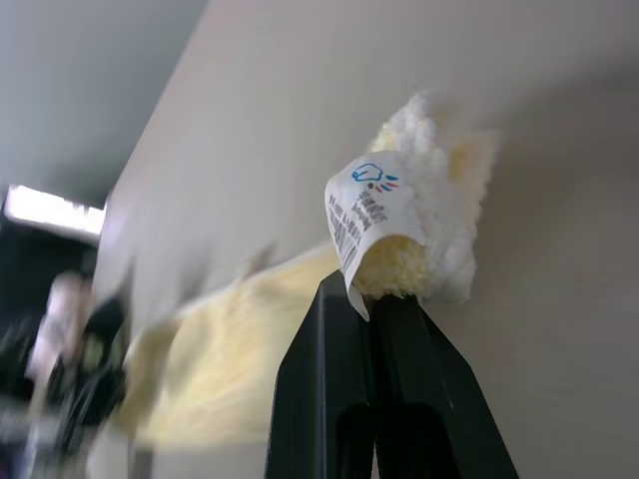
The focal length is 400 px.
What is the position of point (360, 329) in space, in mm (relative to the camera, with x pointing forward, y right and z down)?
(65, 8, 15)

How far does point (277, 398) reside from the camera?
6.0cm

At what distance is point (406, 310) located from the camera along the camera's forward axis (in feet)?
0.222

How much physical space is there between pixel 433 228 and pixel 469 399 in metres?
0.032

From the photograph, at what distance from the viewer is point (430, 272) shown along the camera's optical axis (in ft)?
0.239

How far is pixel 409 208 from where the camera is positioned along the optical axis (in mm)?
76

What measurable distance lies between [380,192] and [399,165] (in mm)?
15

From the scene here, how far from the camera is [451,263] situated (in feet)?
0.249

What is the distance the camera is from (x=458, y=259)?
0.253 feet

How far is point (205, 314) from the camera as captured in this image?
0.334m

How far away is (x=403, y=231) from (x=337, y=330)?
0.021 meters

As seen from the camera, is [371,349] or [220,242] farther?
[220,242]

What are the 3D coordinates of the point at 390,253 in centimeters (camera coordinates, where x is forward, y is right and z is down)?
(7.2, 1.4, 0.2)

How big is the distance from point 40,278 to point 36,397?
707mm

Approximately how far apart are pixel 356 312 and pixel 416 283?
1.3cm

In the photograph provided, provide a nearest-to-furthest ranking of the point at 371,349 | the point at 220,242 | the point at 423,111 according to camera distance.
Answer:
1. the point at 371,349
2. the point at 423,111
3. the point at 220,242

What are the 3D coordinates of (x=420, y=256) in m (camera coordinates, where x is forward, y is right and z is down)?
(0.072, 0.020, 0.003)

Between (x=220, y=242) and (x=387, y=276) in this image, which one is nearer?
(x=387, y=276)

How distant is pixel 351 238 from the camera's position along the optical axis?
74mm

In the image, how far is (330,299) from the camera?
0.228 ft

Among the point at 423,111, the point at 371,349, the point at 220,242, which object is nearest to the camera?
the point at 371,349

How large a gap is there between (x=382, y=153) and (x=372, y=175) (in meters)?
0.015
